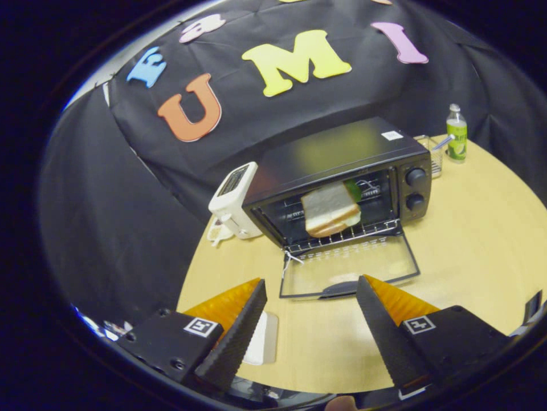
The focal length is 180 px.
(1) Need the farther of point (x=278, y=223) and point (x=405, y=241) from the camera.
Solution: point (x=278, y=223)
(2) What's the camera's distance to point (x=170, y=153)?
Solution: 75.0 cm
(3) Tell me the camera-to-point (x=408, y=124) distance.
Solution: 53.7 cm
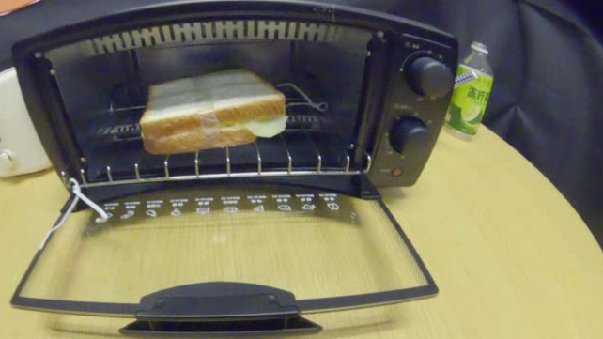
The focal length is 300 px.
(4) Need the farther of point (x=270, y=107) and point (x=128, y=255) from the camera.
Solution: point (x=270, y=107)
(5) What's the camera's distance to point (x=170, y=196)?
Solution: 25.0 cm
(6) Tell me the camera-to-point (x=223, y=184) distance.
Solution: 24.7 cm
